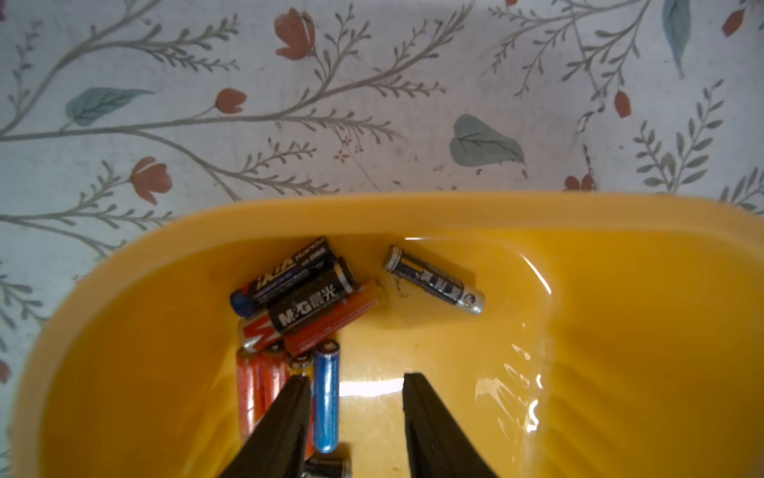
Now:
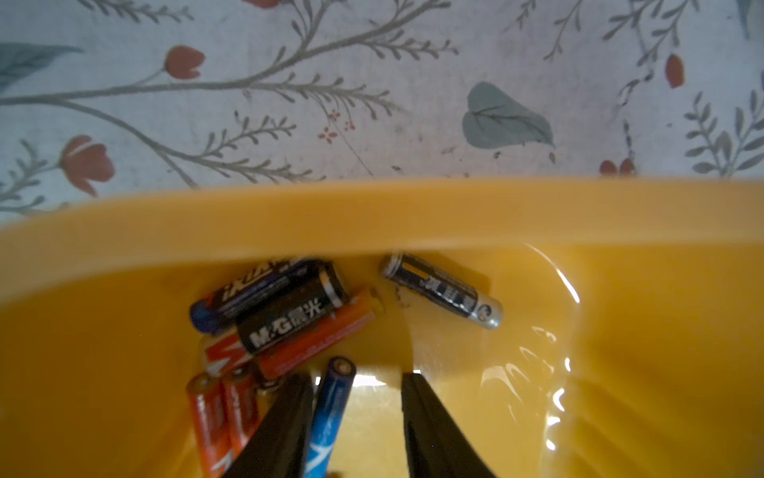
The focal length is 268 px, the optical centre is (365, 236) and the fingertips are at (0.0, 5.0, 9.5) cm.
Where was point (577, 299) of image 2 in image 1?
[549, 291]
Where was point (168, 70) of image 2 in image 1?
[218, 107]
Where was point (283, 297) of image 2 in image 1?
[304, 285]
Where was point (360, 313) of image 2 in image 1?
[367, 299]
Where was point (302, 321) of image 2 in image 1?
[320, 303]
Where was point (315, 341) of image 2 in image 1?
[330, 322]
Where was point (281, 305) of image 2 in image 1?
[303, 291]
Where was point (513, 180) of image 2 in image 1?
[492, 192]
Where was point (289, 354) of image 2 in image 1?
[309, 334]
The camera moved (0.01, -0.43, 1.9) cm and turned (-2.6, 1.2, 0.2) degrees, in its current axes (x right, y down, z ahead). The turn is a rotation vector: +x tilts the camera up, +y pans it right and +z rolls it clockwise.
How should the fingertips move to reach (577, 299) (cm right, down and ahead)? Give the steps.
In image 1: (549, 291)
Lens distortion: small
Corrected for the turn = (549, 291) rotated by (2.6, -1.2, -0.2) degrees = (540, 277)
Parallax in x = 540 - 577 = -37 px
Pixels from centre = 540 - 365 = 175 px
Depth = (focal length × move right - pixels from centre × move ahead) / parallax = (268 × 0.01 - 175 × 1.9) / (-37) = (2.68 - 332.5) / (-37) = -329.82 / (-37) = 8.9 cm
Right of the camera = (x - centre x) × depth / focal length = (577 - 365) × 8.9 / 268 = 7.0 cm
Down from the camera = (y - centre y) × depth / focal length = (299 - 236) × 8.9 / 268 = 2.1 cm
From the fingertips = (right, down, depth) - fingertips = (7.0, 2.1, 8.9) - (0.0, 5.0, 9.5) = (7.0, -2.9, -0.6) cm
Between the fingers? no
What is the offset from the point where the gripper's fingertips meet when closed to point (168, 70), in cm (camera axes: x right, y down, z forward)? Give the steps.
In image 1: (218, 107)
Lens distortion: small
Corrected for the turn = (218, 107) rotated by (2.6, -1.2, -0.2) degrees = (207, 91)
Parallax in x = 207 - 168 = 39 px
Pixels from centre = 207 - 365 = -158 px
Depth = (focal length × move right - pixels from centre × move ahead) / parallax = (268 × 0.01 - (-158) × 1.9) / 39 = (2.68 - (-300.2)) / 39 = 302.88 / 39 = 7.8 cm
Right of the camera ≈ -5.7 cm
Down from the camera ≈ -4.5 cm
From the fingertips = (right, down, depth) - fingertips = (-5.7, -4.5, 7.8) - (0.0, 5.0, 9.5) = (-5.7, -9.5, -1.7) cm
Between the fingers? no
